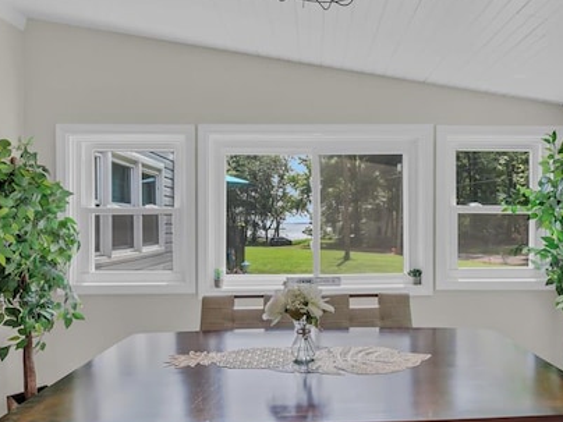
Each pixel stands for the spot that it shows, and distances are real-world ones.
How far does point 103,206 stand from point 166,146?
62 cm

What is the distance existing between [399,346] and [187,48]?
2.46 m

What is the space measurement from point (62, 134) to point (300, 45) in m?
1.71

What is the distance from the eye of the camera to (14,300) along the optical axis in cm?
311

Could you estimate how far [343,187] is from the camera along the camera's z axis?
3.68 meters

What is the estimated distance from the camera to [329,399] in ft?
5.09

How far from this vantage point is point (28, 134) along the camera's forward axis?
3567mm

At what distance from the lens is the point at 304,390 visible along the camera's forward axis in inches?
64.8

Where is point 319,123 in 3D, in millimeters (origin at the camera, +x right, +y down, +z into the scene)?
(270, -596, 3475)

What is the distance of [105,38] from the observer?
3.58 metres

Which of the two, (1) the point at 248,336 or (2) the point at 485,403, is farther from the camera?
(1) the point at 248,336

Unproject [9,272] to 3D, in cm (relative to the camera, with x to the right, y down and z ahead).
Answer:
(-147, 34, 290)

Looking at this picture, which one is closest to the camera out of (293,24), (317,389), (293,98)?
(317,389)

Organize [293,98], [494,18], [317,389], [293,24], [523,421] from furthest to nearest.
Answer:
[293,98] > [293,24] > [494,18] > [317,389] > [523,421]

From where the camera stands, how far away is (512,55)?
262 cm

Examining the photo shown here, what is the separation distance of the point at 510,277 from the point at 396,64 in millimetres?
1714

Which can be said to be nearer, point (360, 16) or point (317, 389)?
point (317, 389)

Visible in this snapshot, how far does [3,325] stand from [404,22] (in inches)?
108

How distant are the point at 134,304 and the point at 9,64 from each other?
1.69 metres

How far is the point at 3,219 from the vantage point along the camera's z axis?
2.79 m

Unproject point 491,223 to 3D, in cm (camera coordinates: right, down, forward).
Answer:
(153, 9, 353)

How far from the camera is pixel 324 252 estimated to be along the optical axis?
3.68 metres

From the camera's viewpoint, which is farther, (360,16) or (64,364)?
(64,364)
